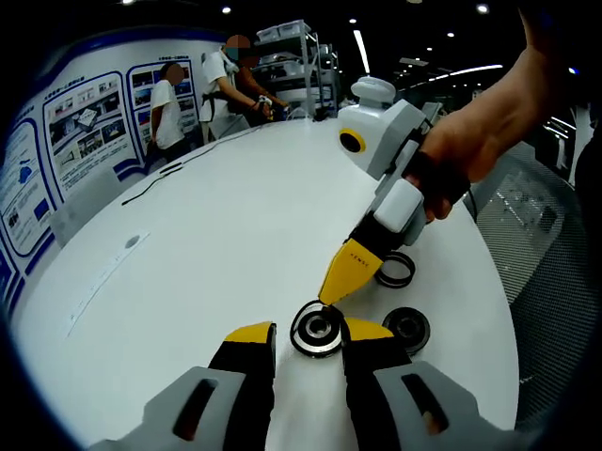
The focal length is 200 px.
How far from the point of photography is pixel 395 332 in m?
0.125

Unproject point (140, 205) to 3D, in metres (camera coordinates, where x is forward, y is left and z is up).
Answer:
(0.438, 0.485, 0.075)

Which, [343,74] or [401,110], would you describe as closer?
[401,110]

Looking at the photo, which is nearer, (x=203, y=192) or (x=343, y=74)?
(x=203, y=192)

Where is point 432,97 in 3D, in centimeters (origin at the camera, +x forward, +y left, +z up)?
(342.7, -324.4, 339.3)

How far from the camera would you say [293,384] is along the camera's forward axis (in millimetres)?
118

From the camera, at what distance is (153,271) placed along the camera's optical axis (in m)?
0.225

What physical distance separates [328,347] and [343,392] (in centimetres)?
4.0

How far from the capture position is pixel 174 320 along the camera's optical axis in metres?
0.164

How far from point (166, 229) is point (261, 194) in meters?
0.200

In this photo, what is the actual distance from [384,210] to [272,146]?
2.287ft

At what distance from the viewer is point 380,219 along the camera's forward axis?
0.383ft

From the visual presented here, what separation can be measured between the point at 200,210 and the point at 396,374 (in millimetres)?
388

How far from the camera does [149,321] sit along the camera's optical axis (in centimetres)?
15.9

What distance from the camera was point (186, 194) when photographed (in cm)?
43.3

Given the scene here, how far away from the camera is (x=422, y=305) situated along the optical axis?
15.7 cm

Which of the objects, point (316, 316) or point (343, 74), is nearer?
point (316, 316)
